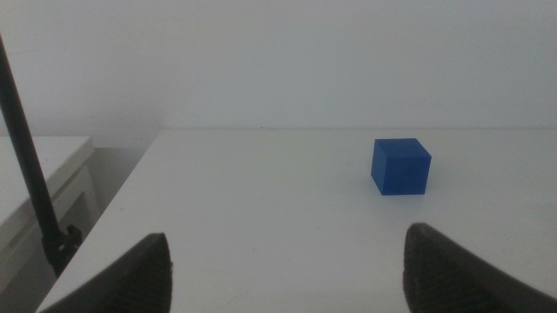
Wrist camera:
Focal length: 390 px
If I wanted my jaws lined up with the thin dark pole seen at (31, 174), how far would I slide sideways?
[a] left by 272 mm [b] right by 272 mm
[a] left by 272 mm
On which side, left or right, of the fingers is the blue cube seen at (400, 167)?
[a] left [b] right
[b] right
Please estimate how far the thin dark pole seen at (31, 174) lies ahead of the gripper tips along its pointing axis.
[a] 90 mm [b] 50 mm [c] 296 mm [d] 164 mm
[c] 296 mm
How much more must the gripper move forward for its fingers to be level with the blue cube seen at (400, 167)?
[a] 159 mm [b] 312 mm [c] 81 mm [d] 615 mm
[b] 312 mm
